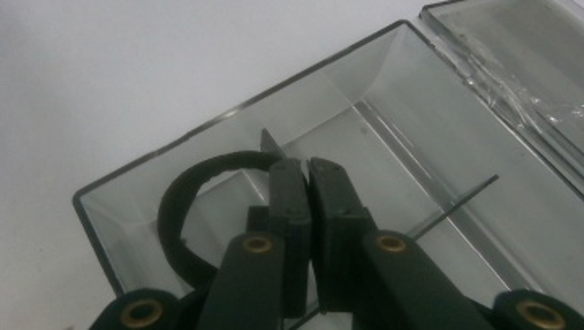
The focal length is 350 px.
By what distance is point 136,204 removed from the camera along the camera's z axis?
102 millimetres

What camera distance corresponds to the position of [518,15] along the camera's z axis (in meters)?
0.188

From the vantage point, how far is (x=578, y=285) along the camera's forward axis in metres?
0.133

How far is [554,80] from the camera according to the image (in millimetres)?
177

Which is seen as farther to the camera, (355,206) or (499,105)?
(499,105)

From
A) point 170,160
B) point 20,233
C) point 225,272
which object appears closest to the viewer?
point 225,272

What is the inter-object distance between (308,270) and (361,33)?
14.3 centimetres

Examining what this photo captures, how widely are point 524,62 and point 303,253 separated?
0.167m

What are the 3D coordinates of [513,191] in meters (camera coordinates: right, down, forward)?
(0.079, 0.010, 0.130)

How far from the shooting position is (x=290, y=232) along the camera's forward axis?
2.95 inches

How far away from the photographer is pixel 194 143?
105 mm

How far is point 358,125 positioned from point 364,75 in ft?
0.079

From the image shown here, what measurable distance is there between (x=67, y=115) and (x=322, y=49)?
0.124 m

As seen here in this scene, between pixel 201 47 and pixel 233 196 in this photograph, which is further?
pixel 201 47

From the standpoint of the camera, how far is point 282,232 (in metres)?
0.076

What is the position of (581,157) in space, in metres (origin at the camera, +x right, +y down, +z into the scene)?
(0.089, -0.002, 0.112)

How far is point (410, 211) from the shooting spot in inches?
5.70
